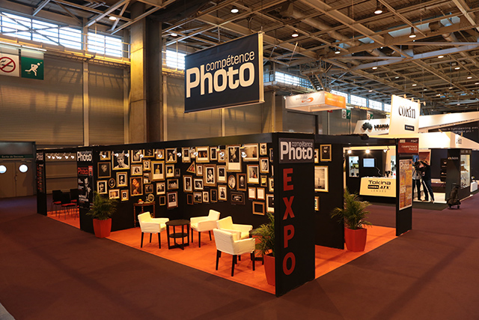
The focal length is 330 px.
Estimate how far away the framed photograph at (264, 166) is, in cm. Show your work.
Edge pixels: (264, 157), (264, 173)
True size ≈ 36.1 cm
Apparent size = 173 - 157 = 16 px
Distance from the camera = focal length × true size / apparent size = 330 × 36.1 / 16 = 744.6 cm
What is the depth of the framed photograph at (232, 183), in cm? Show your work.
Edge pixels: (232, 174), (231, 189)
True size ≈ 38.0 cm
Apparent size = √((232 - 231)² + (189 - 174)²) = 15 px
Distance from the camera = focal length × true size / apparent size = 330 × 38.0 / 15 = 836.0 cm
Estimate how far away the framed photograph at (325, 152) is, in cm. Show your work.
Edge pixels: (325, 144), (325, 161)
True size ≈ 37.7 cm
Apparent size = 161 - 144 = 17 px
Distance from the camera = focal length × true size / apparent size = 330 × 37.7 / 17 = 731.8 cm
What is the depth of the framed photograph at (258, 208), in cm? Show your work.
Edge pixels: (258, 201), (258, 215)
True size ≈ 32.2 cm
Apparent size = 215 - 201 = 14 px
Distance from the camera = focal length × true size / apparent size = 330 × 32.2 / 14 = 759.0 cm
